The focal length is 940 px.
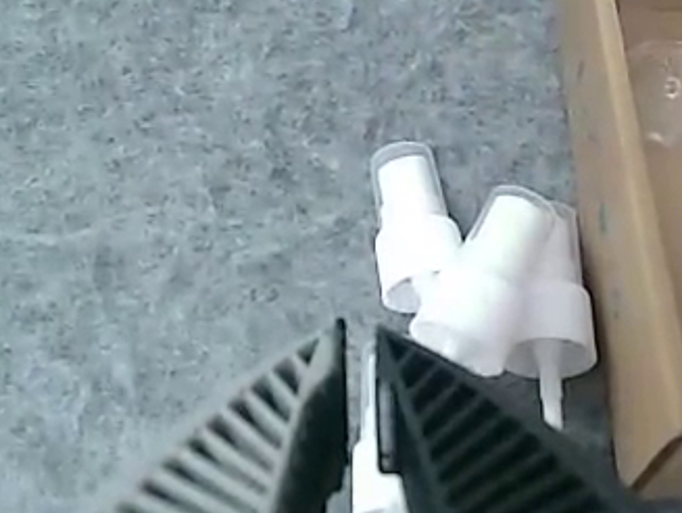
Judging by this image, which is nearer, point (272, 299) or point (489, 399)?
point (489, 399)

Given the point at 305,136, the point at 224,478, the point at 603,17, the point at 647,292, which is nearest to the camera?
the point at 224,478

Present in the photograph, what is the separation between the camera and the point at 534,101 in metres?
0.297

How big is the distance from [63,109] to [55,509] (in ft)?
0.409

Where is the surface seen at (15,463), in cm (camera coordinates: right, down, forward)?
(-7.9, 5.1, 24.6)

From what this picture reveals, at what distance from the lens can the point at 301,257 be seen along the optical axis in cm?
27.1

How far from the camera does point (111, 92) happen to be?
0.305 m

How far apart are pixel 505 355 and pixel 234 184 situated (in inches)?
4.10

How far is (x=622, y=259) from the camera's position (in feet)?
0.706

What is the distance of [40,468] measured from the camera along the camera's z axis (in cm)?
24.5

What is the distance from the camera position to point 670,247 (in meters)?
0.266

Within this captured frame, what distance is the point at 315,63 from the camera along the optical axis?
1.013ft

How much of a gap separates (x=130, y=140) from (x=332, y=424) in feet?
0.636

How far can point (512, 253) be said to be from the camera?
0.231 meters

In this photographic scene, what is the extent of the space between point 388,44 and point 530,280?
11.5cm

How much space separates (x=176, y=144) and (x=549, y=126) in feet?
0.380

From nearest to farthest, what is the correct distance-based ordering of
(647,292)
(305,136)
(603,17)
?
(647,292), (603,17), (305,136)

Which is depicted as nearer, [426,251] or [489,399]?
[489,399]

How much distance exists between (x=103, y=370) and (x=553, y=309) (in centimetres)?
11.8

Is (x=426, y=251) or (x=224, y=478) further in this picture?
(x=426, y=251)

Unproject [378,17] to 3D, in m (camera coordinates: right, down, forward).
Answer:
(0.013, -0.082, 0.319)

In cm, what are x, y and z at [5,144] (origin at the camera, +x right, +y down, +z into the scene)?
(-10.0, -3.4, 29.6)

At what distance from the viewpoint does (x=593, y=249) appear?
0.248m
